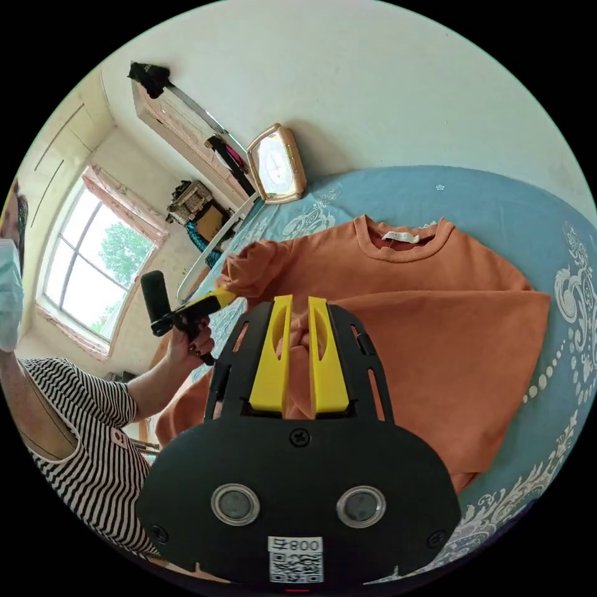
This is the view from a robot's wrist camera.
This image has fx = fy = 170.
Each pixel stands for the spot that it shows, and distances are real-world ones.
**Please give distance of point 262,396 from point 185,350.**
0.278 meters

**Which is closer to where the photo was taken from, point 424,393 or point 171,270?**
point 424,393

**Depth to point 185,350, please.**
0.260 meters

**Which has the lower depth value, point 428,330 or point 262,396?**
point 262,396

